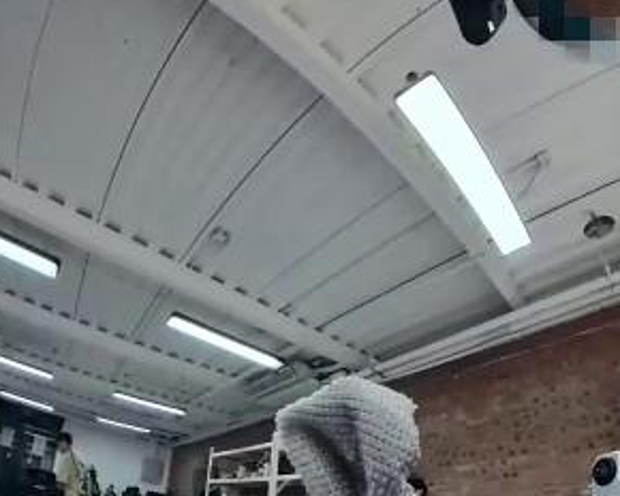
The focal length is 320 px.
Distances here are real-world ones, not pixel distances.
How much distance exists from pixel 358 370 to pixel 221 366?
2.07 meters

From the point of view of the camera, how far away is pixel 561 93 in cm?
149.6

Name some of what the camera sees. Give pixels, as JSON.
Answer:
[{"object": "cloth", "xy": [360, 479]}]

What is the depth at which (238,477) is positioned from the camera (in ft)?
13.00

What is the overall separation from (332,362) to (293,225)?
7.428 feet

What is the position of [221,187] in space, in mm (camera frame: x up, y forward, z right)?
(424, 2303, -600)

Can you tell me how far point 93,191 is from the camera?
236.1 cm

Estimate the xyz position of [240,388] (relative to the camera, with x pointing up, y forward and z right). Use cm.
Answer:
(-208.5, 466.3, -113.2)

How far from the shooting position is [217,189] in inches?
91.43

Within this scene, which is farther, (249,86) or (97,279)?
(97,279)

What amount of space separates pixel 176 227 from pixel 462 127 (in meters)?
2.12

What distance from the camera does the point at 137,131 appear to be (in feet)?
6.63

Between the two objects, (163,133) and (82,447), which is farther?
(82,447)

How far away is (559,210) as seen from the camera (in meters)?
2.00

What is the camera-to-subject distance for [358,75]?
5.533 ft

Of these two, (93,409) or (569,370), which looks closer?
(569,370)

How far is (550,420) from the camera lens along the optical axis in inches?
76.16

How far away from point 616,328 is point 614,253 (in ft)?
2.16
